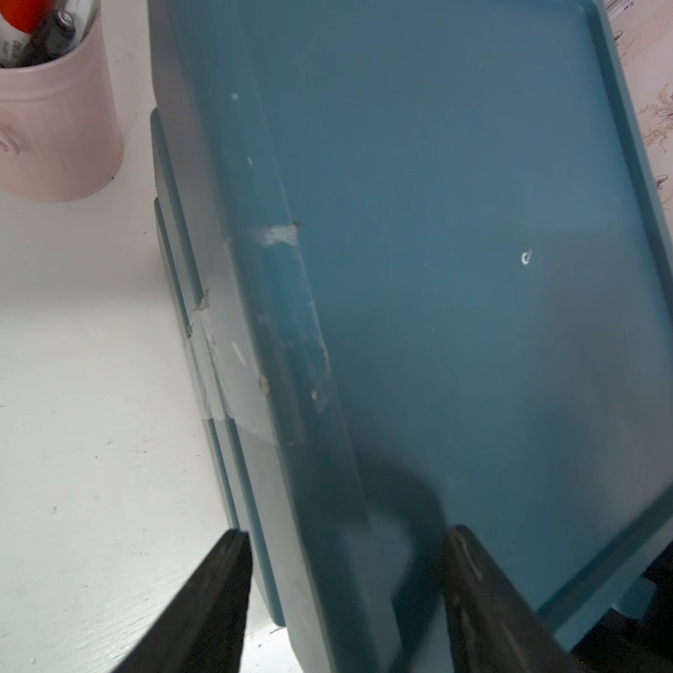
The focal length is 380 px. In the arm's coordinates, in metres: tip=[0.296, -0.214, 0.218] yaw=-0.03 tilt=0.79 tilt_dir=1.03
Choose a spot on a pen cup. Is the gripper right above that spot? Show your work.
Pen cup: at (31, 122)
Spot straight below the gripper: (347, 544)
Error right in the image: about -0.116 m
Error up in the image: about 0.166 m
Image right, in the arm's axes = (cos(yaw), sin(yaw)) = (cos(-0.03), sin(-0.03)) = (1.000, -0.030)
Image up, in the arm's axes = (-sin(yaw), cos(yaw)) = (0.030, 1.000)
Move = error right * image right + error up * image up = -0.116 * (1.000, -0.030) + 0.166 * (0.030, 1.000) = (-0.111, 0.169) m
New position = tip + move = (0.296, -0.214) + (-0.111, 0.169) = (0.185, -0.045) m
Length of the move = sqrt((-0.111)^2 + 0.169^2) = 0.202 m
Lined up (within 0.02 m)? 0.202 >= 0.02, so no
